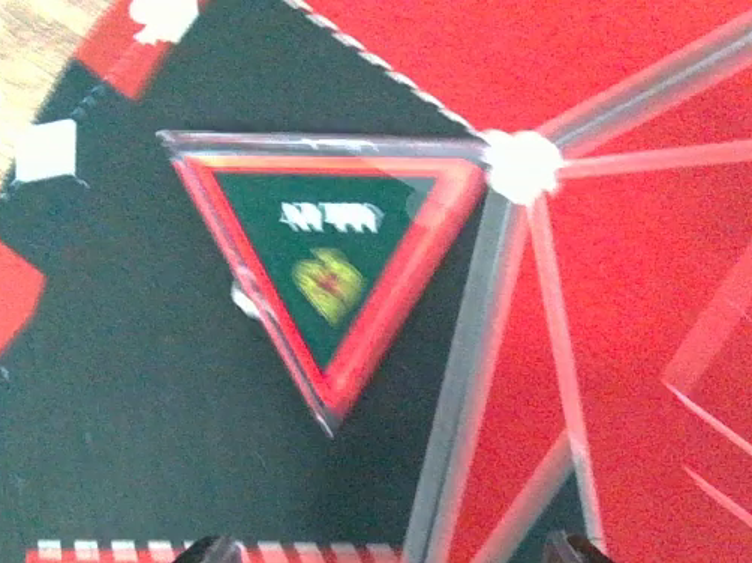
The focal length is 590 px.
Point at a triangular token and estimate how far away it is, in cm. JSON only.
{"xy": [333, 240], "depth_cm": 12.5}
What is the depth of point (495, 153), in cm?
13.2
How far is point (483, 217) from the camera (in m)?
0.131
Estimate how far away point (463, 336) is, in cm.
12.7
